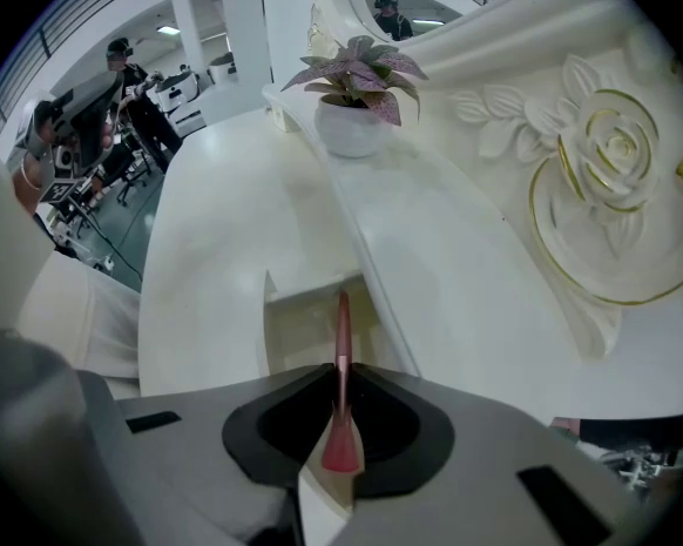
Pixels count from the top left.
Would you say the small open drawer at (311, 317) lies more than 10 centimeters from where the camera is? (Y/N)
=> Y
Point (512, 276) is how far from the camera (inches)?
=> ~3.8 inches
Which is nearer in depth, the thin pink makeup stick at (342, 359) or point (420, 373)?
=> point (420, 373)
